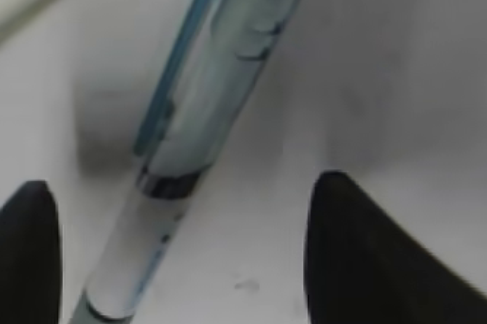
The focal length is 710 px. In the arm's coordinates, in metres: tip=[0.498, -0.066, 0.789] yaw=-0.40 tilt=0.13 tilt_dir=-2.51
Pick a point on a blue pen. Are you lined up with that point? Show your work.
Blue pen: at (204, 110)
Where the gripper would land: (187, 198)
Offset right in the picture ≈ 0.003 m
Offset up in the picture ≈ 0.016 m
Picture right, in the arm's axes = (cos(yaw), sin(yaw)) = (cos(-0.40), sin(-0.40)) = (0.921, -0.389)
Picture up, in the arm's axes = (-sin(yaw), cos(yaw)) = (0.389, 0.921)
Move = offset right · picture right + offset up · picture up = 0.003 · (0.921, -0.389) + 0.016 · (0.389, 0.921) = (0.009, 0.014) m
Goal = tip + move = (0.498, -0.066) + (0.009, 0.014) = (0.507, -0.052) m
Distance to move = √(0.009² + 0.014²) = 0.017 m
Lined up (within 0.02 m)? 0.017 < 0.02, so yes
